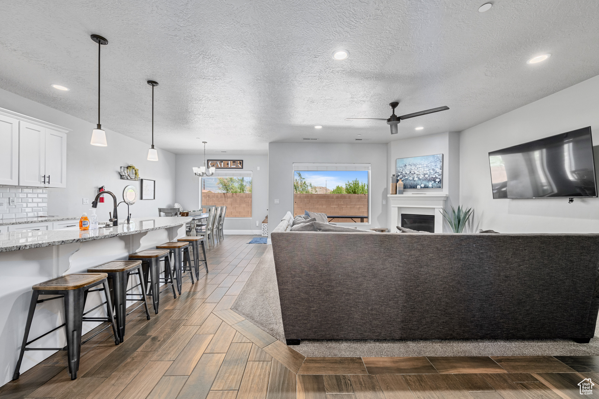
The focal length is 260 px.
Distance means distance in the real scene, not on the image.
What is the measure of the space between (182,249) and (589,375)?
12.0 feet

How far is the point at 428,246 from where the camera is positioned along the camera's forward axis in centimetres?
183

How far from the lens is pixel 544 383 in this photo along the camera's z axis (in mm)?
1526

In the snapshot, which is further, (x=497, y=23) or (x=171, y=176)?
(x=171, y=176)

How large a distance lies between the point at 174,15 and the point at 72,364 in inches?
93.2

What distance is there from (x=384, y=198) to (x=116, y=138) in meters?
6.05

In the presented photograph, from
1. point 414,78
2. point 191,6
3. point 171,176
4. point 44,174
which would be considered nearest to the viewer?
point 191,6

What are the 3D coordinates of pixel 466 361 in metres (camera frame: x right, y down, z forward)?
(1.11, 1.09, 1.73)

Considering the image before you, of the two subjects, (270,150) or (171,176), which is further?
(171,176)

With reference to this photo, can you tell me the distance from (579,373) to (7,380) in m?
3.45

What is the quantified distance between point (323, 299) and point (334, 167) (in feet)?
15.7

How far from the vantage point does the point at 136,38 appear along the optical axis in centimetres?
213

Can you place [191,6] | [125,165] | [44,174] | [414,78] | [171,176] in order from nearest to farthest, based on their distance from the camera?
[191,6] < [414,78] < [44,174] < [125,165] < [171,176]

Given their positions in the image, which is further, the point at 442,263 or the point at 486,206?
the point at 486,206

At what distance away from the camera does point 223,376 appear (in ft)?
5.26

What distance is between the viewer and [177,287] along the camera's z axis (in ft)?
10.1

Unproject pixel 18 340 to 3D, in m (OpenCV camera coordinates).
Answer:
(-1.69, 0.85, 1.56)

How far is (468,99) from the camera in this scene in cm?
347

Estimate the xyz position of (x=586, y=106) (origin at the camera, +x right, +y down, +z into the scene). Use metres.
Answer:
(3.18, -1.03, 2.87)

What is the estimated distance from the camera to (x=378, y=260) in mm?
1845

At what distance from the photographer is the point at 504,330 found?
6.31 ft

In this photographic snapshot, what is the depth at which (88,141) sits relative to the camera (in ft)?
15.0

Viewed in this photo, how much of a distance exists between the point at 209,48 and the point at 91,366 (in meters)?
2.54
